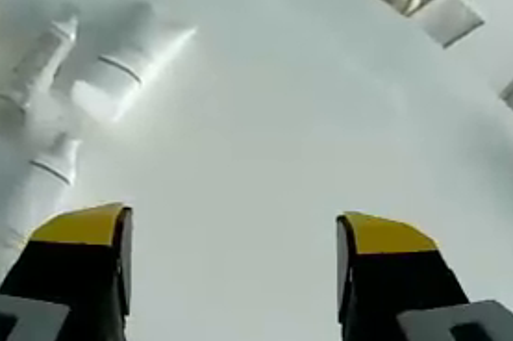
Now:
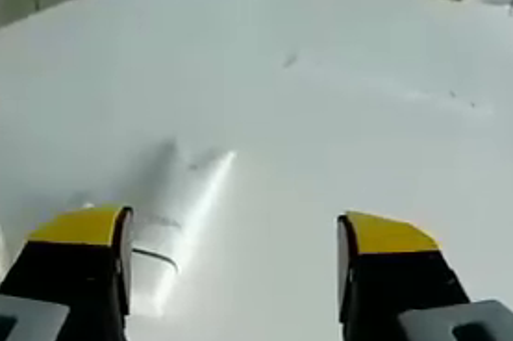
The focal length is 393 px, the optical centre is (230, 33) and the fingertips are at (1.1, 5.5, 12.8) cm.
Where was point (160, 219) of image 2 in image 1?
[134, 46]
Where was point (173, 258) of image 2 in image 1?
[139, 77]
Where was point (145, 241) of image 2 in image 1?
[120, 57]
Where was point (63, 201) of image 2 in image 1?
[47, 12]
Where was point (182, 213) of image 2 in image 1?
[150, 49]
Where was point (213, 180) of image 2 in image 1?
[176, 41]
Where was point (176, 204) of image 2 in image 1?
[147, 41]
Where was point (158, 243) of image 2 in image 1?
[130, 61]
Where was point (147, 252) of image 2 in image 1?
[121, 65]
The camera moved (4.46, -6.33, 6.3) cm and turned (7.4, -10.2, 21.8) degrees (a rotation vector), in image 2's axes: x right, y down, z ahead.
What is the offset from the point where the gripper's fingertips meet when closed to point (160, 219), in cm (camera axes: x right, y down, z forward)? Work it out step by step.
Match in image 1: (134, 46)
Lens distortion: too large to triangulate
Depth by eye ≈ 25.0 cm
Right of the camera ≈ -4.9 cm
Down from the camera ≈ 13.0 cm
From the fingertips = (right, down, depth) - fingertips = (-4.9, 13.0, 25.0) - (1.1, 5.5, 12.8) = (-6.0, 7.5, 12.2) cm
Between the fingers? no
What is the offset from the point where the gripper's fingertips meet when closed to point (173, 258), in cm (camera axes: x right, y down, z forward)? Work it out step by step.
Match in image 1: (139, 77)
Lens distortion: too large to triangulate
Depth by eye ≈ 22.1 cm
Right of the camera ≈ -3.7 cm
Down from the camera ≈ 14.4 cm
From the fingertips = (right, down, depth) - fingertips = (-3.7, 14.4, 22.1) - (1.1, 5.5, 12.8) = (-4.8, 8.9, 9.3) cm
Between the fingers? no
